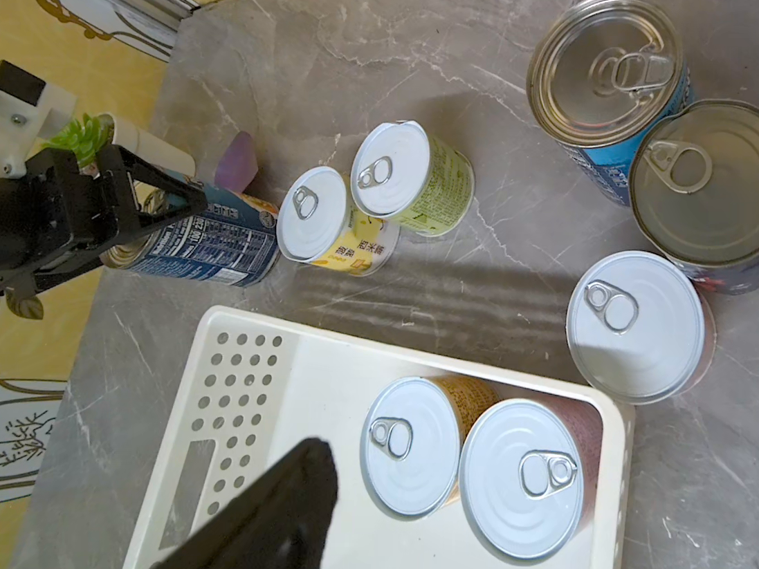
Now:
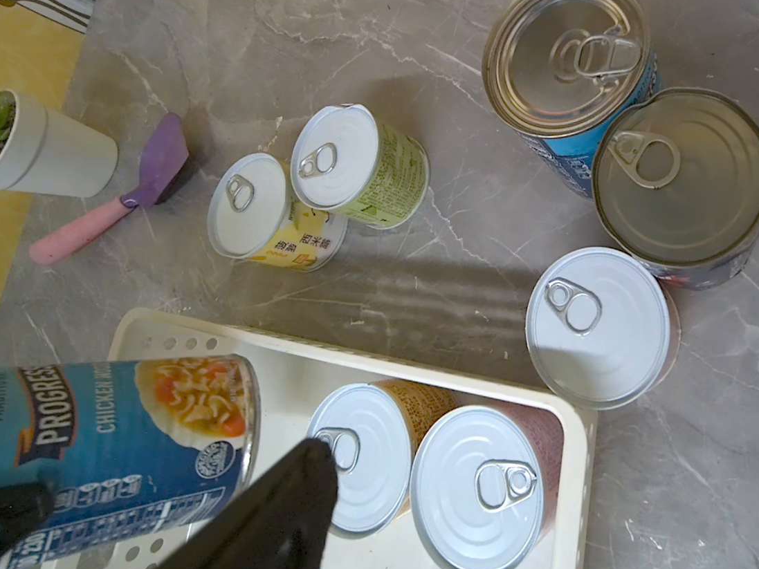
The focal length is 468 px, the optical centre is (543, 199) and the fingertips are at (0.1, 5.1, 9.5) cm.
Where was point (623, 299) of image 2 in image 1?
[658, 300]
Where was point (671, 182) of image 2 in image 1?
[703, 187]
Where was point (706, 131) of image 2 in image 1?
[737, 139]
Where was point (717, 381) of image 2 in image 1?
[753, 384]
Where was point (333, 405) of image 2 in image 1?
[388, 397]
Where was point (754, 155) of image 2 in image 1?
out of view
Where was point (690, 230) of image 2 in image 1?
[722, 232]
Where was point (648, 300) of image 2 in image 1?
[683, 301]
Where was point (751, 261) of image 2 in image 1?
out of view
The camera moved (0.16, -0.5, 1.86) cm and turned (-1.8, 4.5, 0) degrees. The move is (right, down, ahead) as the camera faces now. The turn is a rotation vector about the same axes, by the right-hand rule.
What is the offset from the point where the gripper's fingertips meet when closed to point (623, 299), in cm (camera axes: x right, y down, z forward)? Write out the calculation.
Match in image 1: (658, 300)
Lens distortion: small
With the camera's turn undone = (658, 300) rotated by (1.8, -4.5, 0) degrees = (619, 283)
Disparity in y = 283 - 299 = -16 px
Pixels from centre = 283 - 199 = 84 px
Depth = (focal length * move down - pixels from centre * move ahead) / disparity = (468 * (-0.5) - 84 * 1.86) / (-16) = (-234 - 156.24) / (-16) = -390.24 / (-16) = 24.4 cm
Right of the camera ~ 4.2 cm
Down from the camera ~ 4.8 cm
From the fingertips = (right, down, depth) - fingertips = (4.2, 4.8, 24.4) - (0.1, 5.1, 9.5) = (4.1, -0.3, 14.9) cm
Between the fingers? no
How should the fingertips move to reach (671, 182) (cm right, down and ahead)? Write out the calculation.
Match in image 1: (703, 187)
Lens distortion: small
With the camera's turn undone = (703, 187) rotated by (1.8, -4.5, 0) degrees = (663, 173)
Disparity in y = 173 - 182 = -9 px, too small to triangulate
Depth by eye ~ 20.2 cm
Right of the camera = (x - centre x) * depth / focal length = (671 - 543) * 20.2 / 468 = 5.5 cm
Down from the camera = (y - centre y) * depth / focal length = (182 - 199) * 20.2 / 468 = -0.7 cm
From the fingertips = (right, down, depth) - fingertips = (5.5, -0.7, 20.2) - (0.1, 5.1, 9.5) = (5.4, -5.8, 10.7) cm
Between the fingers? no
